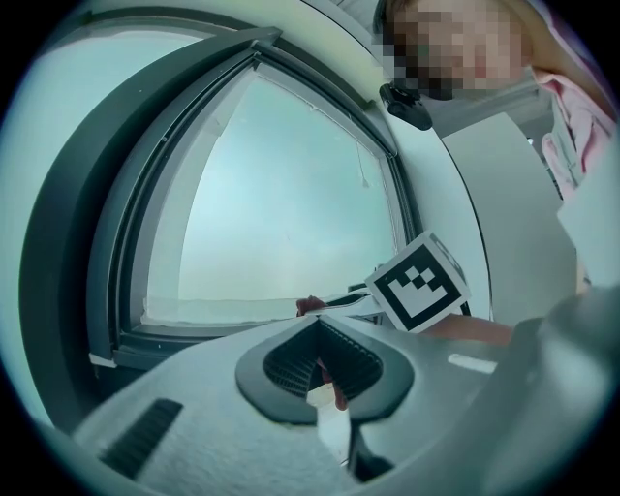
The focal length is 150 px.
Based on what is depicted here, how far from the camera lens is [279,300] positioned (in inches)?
9.98

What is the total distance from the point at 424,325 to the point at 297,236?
0.260 metres

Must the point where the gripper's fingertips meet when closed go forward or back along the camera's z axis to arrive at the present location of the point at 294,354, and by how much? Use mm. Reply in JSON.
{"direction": "back", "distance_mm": 35}

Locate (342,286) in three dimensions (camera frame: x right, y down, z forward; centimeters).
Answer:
(7.4, 10.3, 35.6)

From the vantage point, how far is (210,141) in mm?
219

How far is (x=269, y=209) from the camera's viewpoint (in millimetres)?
279

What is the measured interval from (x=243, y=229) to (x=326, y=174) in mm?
297

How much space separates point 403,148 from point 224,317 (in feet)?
3.558

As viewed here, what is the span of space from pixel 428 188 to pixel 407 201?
0.478ft

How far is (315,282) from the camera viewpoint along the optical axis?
309 millimetres

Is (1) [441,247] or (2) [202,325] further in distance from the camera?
(2) [202,325]

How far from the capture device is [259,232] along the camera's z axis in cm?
25.7

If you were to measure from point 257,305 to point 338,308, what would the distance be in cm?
14.1

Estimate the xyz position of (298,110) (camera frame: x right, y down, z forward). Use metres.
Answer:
(-0.050, -0.473, 0.408)

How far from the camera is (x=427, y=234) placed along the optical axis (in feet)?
0.336

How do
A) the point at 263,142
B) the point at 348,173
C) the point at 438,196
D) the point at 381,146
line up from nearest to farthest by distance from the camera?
the point at 263,142
the point at 348,173
the point at 438,196
the point at 381,146

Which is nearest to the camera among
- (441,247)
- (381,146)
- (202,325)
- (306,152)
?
(441,247)

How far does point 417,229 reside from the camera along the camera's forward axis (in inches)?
23.60

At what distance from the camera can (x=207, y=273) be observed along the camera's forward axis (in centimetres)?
19.3

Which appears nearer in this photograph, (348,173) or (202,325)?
(202,325)

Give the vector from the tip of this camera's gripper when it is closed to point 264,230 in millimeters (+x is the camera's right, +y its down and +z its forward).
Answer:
(-97, -82, 155)

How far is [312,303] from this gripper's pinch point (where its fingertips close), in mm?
106

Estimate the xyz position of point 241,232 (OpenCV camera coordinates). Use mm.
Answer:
(-123, -23, 238)

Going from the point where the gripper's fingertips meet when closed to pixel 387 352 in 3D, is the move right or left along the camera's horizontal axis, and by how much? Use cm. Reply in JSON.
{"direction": "right", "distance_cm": 2.8}

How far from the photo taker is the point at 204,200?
20.6cm

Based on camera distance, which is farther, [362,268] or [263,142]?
[362,268]

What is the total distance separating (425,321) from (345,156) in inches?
22.91
